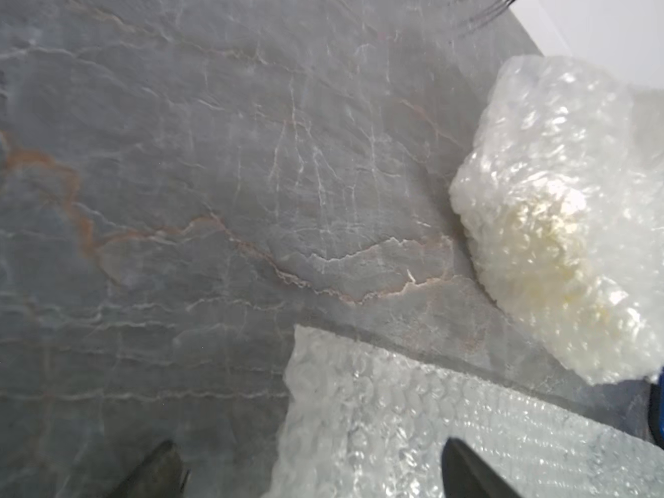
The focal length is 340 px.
- the spot at pixel column 231, row 256 depth (from camera): 4.4 inches
- camera depth of the spot at pixel column 477, row 66: 9.6 inches
- the spot at pixel column 26, row 160 depth: 3.2 inches
- depth at the spot at pixel column 70, row 269: 3.3 inches
- the spot at pixel column 378, row 195 camera depth: 6.3 inches
- the spot at pixel column 450, row 339/the spot at pixel column 259, row 14 farther from lens: the spot at pixel column 450, row 339
